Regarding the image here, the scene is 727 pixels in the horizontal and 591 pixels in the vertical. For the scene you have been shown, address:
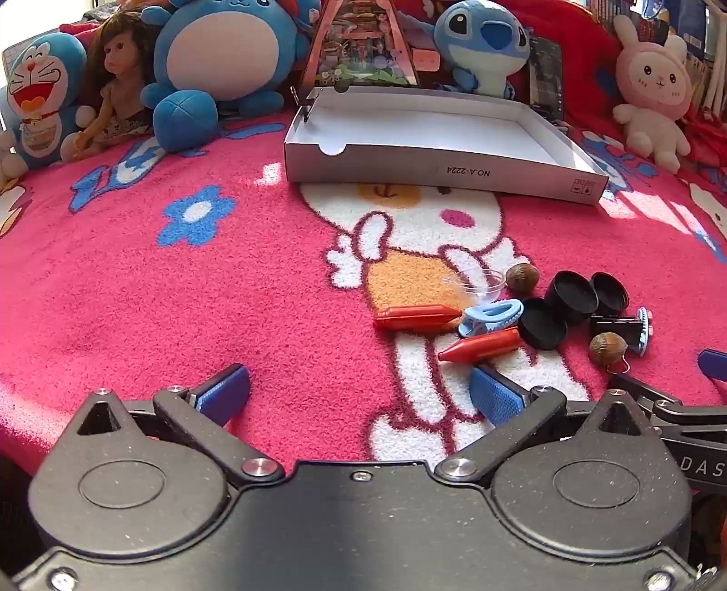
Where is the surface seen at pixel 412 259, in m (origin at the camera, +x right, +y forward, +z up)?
(0.031, 0.206, 0.016)

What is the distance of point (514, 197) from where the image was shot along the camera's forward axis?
0.881 feet

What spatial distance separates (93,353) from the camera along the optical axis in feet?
0.49

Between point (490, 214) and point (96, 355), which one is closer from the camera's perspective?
point (96, 355)

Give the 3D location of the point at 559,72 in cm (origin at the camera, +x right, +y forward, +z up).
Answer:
(35.0, 43.5, 37.9)

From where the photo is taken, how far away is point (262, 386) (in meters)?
0.15

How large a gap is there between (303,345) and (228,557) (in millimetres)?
126

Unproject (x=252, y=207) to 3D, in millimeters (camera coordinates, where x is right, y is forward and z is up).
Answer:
(-83, 245, 60)

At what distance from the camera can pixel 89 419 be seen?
0.207 ft

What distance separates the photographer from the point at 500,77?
397 millimetres

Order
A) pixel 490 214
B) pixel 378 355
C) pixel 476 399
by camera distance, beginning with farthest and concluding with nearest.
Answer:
1. pixel 490 214
2. pixel 378 355
3. pixel 476 399

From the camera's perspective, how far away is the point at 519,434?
6.8 centimetres

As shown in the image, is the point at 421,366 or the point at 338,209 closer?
the point at 421,366

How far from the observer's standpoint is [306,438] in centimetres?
13.0

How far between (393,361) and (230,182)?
0.21m

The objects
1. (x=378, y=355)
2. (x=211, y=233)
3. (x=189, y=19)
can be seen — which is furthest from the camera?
(x=189, y=19)

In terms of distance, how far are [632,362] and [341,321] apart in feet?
0.59

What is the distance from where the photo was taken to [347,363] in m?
0.15

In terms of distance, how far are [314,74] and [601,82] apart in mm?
543

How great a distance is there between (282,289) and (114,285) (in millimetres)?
122

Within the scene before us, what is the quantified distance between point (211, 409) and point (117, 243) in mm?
197

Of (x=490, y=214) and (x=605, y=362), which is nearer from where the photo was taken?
(x=605, y=362)

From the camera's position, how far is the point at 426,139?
1.112ft
